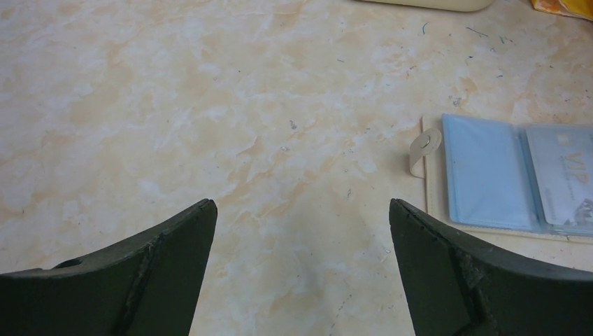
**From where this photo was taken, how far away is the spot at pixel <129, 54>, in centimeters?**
32.5 centimeters.

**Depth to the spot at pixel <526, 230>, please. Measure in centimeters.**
22.2 centimeters.

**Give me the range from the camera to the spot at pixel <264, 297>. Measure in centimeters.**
21.5 centimeters.

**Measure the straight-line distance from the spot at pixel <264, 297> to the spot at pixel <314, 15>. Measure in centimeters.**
29.5 centimeters.

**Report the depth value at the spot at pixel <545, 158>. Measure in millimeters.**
242 millimeters.

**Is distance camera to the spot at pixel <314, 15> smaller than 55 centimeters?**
Yes.

